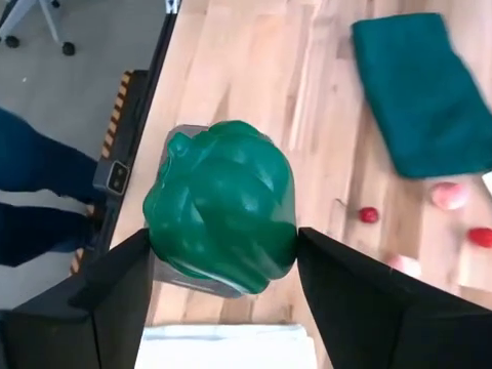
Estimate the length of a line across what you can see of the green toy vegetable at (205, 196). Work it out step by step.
Real span ≈ 4.3 cm
Opposite edges: (156, 181), (295, 223)
Apparent span = √((295 − 156)² + (223 − 181)²) = 145 px
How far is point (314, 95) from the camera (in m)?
0.486
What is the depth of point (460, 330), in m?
0.046
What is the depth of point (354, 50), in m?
0.491
